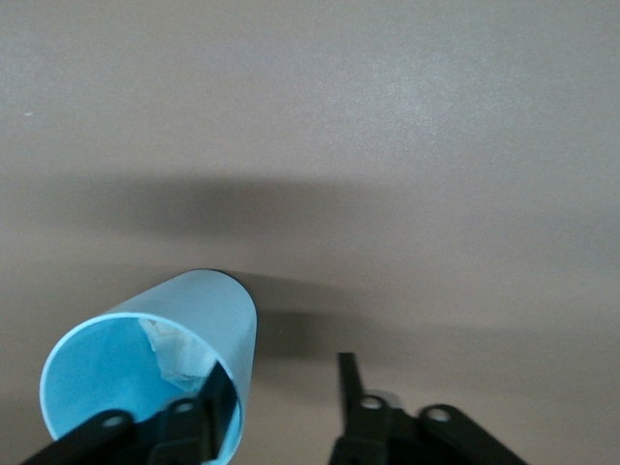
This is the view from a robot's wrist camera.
### i need the depth for the surface at (42, 138)
[m] Round it. Leave out the unit.
0.20

### Give me the range from the camera to the surface at (411, 61). [m] Round it. Leave out the unit.
0.18

### Please report the distance between the lens and the surface at (329, 121). [m] Round it. Leave out the unit.
0.19

### Next, the distance between the surface at (42, 138) and the surface at (12, 221). [m] Round it. Leave out the unit.
0.05

### What distance separates the surface at (24, 59) from the surface at (411, 61)? [m] Round it. Leave out the unit.
0.19

### How far is the surface at (67, 87) from the surface at (329, 121)? [m] Round it. Leave out the unit.
0.14

### Give me the depth of the surface at (12, 221). [m] Round it. Leave out the unit.
0.21

